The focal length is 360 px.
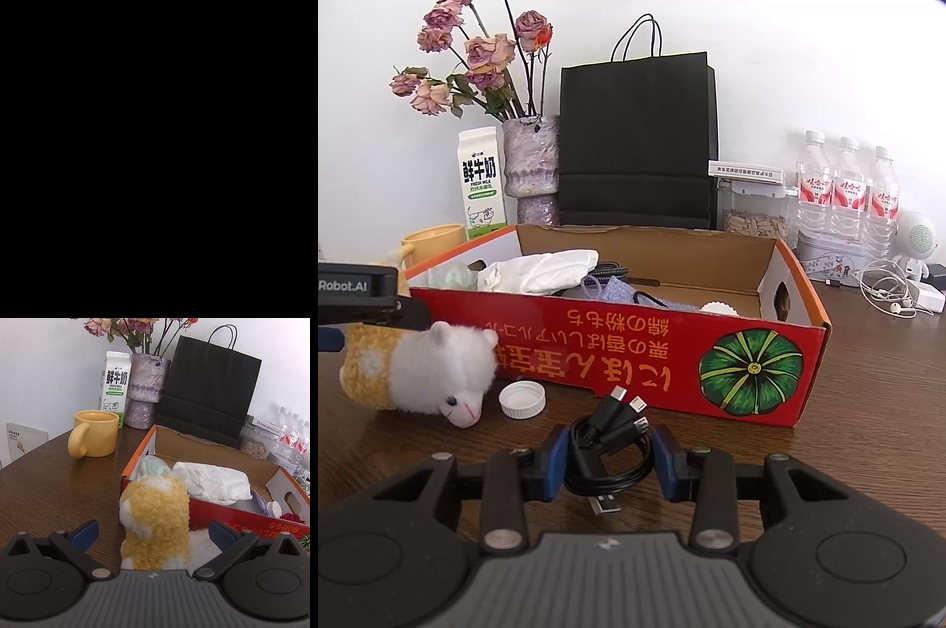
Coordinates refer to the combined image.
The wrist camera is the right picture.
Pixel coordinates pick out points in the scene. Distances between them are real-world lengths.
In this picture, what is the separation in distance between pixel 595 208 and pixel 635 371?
0.427 m

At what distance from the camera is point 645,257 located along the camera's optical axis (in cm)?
41.8

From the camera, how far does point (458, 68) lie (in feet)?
2.110

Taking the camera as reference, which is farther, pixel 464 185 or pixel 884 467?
pixel 464 185

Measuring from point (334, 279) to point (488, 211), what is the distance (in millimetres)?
526

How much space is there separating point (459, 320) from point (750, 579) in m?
0.240

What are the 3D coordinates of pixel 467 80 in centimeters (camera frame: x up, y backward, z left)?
(39.4, -45.5, 25.9)

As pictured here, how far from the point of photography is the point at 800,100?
19.12 inches

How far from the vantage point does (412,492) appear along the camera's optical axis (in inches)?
2.59

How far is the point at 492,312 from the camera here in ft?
0.725

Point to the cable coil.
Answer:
(610, 454)

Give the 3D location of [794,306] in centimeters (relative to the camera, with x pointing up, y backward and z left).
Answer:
(0.8, -24.5, -11.9)

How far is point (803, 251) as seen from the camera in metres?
0.477

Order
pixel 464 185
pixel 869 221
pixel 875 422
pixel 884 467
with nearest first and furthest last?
pixel 884 467, pixel 875 422, pixel 869 221, pixel 464 185

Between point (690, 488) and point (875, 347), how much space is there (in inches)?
12.21

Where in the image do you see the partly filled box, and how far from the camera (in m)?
(750, 382), 0.195 m

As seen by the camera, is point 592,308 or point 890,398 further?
point 890,398

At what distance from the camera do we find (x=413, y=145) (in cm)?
77.2

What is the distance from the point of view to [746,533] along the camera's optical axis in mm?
138
